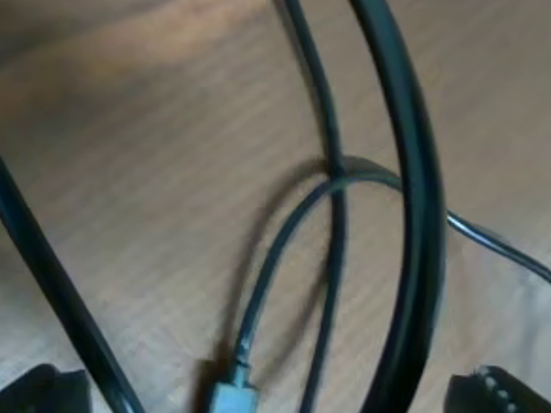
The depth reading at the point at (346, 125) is 21.1cm.
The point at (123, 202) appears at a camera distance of 16.5cm.
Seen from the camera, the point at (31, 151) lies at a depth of 15.3cm.
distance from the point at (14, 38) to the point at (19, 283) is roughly 6.1cm
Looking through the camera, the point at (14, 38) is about 15.2cm away.
